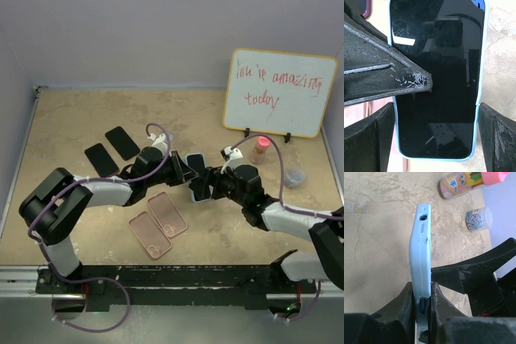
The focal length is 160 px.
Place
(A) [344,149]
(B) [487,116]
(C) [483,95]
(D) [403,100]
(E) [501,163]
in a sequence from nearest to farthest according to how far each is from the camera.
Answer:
(A) [344,149] → (E) [501,163] → (B) [487,116] → (D) [403,100] → (C) [483,95]

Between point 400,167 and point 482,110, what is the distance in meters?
0.169

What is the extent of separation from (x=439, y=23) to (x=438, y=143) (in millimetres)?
100

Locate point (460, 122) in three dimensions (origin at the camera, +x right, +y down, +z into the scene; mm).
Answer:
(27, 31, 139)

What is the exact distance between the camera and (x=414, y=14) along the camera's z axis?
0.123 metres

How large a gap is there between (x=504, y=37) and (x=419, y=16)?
126 mm

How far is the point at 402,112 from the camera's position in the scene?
0.470 feet

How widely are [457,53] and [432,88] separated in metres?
0.035

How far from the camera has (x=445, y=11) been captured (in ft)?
0.393

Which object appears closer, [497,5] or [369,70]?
[369,70]

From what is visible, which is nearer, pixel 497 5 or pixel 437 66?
pixel 437 66

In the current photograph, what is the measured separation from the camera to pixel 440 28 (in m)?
0.123

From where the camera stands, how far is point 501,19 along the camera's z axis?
204 mm

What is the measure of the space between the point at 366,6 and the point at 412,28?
27.7cm

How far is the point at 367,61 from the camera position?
0.122m

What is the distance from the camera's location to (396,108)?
14.3 centimetres

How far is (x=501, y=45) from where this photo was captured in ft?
0.650

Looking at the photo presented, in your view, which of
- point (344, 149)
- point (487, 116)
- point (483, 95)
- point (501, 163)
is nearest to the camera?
point (344, 149)

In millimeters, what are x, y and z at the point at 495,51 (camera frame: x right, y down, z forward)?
(82, -43, 200)

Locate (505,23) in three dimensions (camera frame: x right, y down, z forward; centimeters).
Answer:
(9.5, -7.8, 20.0)

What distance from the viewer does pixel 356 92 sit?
5.08 inches
